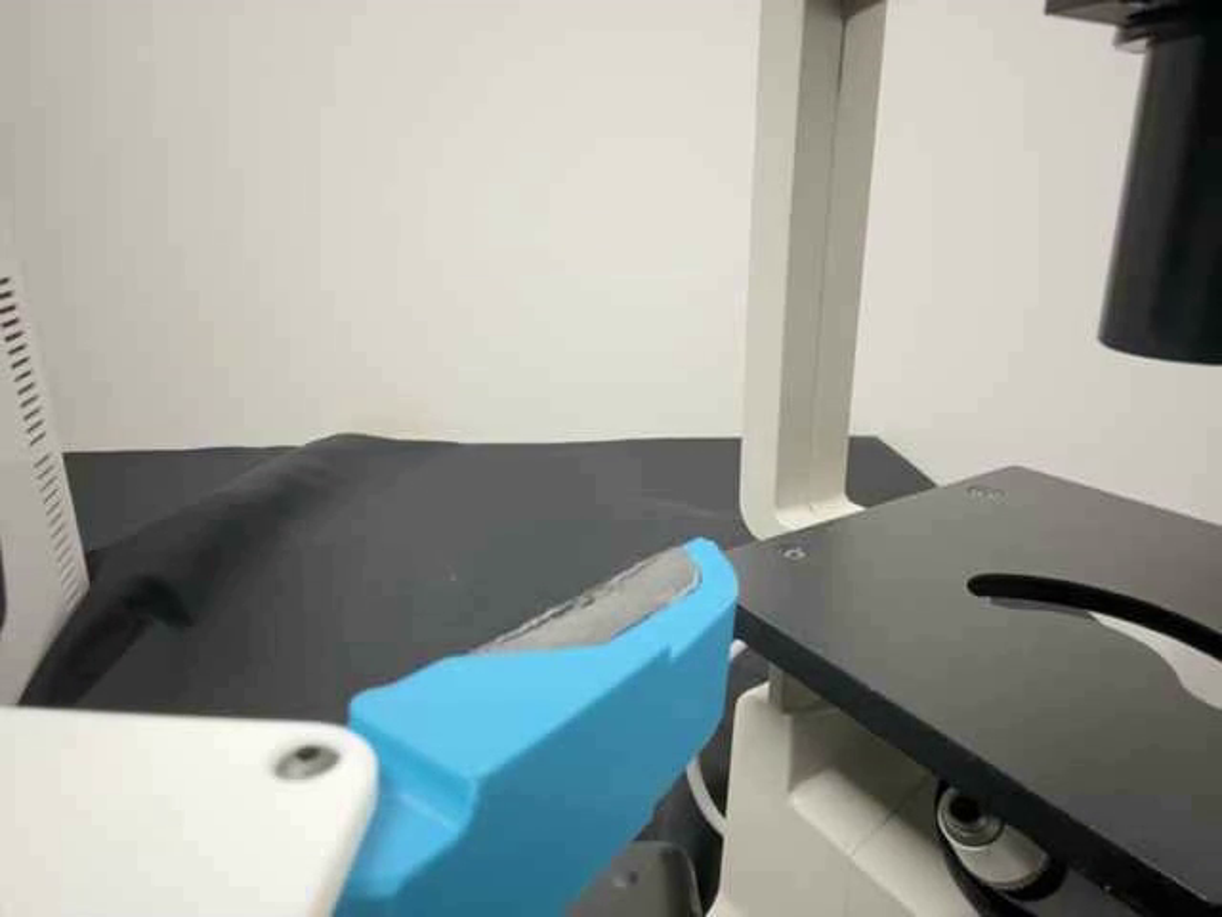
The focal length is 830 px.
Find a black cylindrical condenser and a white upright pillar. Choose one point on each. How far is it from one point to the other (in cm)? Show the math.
Black cylindrical condenser: at (1167, 190), depth ≈ 19.4 cm
White upright pillar: at (802, 266), depth ≈ 31.1 cm
Gap in the image plane ≈ 5.8 cm
Depth gap = 31.1 − 19.4 = 11.7 cm
Total distance = √(gap in the image plane² + depth gap²) = √(5.8² + 11.7²) = 13.1 cm
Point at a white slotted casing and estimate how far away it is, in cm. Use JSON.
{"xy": [21, 476], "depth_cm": 52.7}
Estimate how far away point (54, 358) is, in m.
1.052
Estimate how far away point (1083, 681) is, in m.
0.214
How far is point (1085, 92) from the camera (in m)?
0.843
